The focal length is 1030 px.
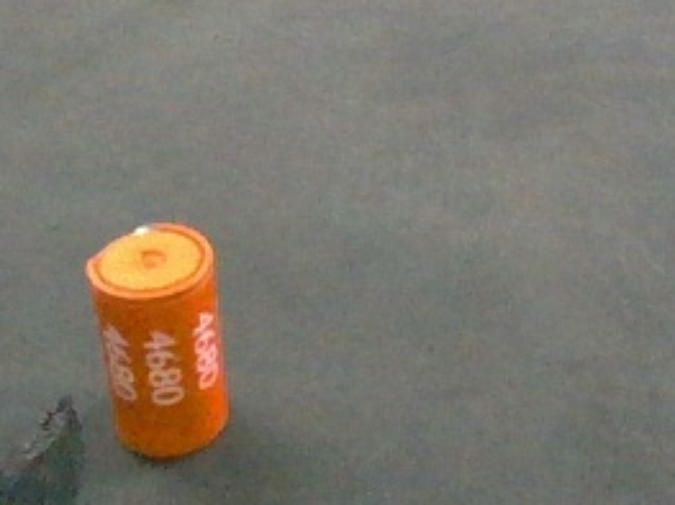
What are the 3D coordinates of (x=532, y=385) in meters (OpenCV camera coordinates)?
(0.084, 0.057, 0.443)

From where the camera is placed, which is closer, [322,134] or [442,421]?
[442,421]

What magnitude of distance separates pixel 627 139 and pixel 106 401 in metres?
0.380

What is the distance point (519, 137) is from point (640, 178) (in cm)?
8.3

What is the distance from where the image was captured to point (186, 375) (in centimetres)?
38.5

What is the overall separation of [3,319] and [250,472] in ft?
0.509

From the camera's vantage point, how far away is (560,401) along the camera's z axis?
0.435 metres

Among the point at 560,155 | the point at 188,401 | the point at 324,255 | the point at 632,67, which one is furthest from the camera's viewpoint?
the point at 632,67

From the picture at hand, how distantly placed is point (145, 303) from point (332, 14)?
526 millimetres

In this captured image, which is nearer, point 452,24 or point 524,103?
point 524,103

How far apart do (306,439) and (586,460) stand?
0.363 feet

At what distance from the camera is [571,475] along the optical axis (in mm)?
399

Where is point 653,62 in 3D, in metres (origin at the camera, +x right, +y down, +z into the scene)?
(0.237, -0.143, 0.762)

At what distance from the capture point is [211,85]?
2.345ft

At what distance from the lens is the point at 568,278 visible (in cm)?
51.5

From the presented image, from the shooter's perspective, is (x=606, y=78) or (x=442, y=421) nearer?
(x=442, y=421)

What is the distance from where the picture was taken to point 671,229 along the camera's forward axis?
557 millimetres

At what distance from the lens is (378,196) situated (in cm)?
58.6

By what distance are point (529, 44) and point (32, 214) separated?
410 millimetres

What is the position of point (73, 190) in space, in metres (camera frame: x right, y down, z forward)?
(-0.149, -0.035, 0.589)

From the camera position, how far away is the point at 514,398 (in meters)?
0.437

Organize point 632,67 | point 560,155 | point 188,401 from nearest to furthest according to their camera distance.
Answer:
1. point 188,401
2. point 560,155
3. point 632,67

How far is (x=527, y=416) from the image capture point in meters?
0.427
